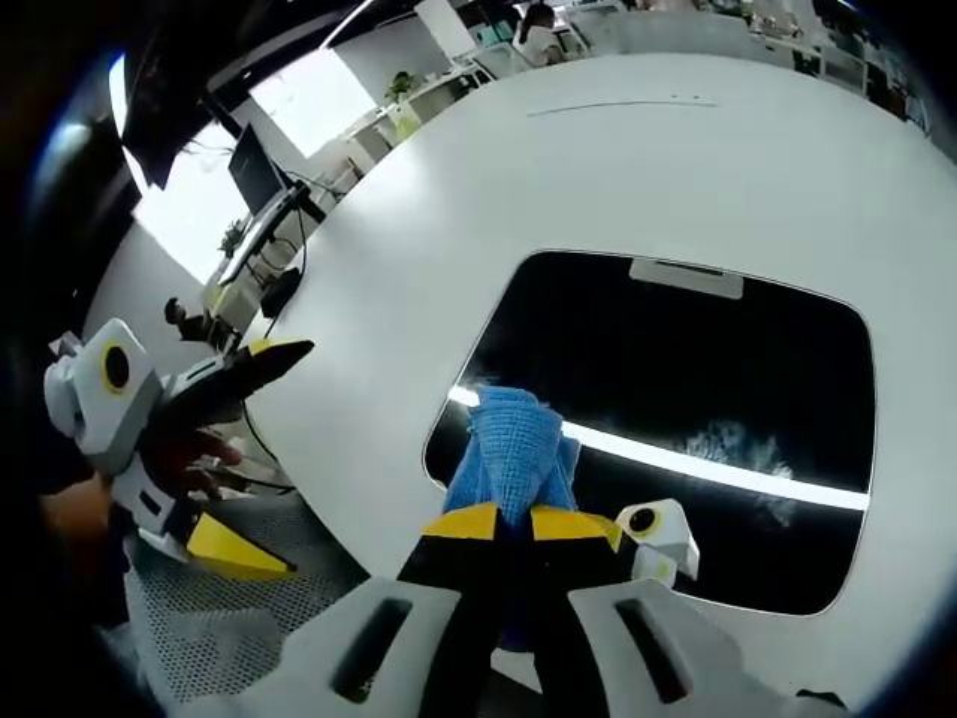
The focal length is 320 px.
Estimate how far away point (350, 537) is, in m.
0.165
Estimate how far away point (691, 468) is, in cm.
10.5
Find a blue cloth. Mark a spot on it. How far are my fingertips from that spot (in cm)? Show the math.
Where the fingertips would meet: at (521, 491), depth ≈ 12.8 cm
Blue cloth: at (519, 462), depth ≈ 10.1 cm
Ahead = object depth − fingertip depth = 10.1 − 12.8 = -2.7 cm
Right of the fingertips ≈ -0.3 cm
Down from the fingertips ≈ -2.2 cm
Distance = √(ahead² + right² + down²) = √((-2.7)² + (-0.3)² + (-2.2)²) = 3.5 cm
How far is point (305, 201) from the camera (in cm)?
72.4
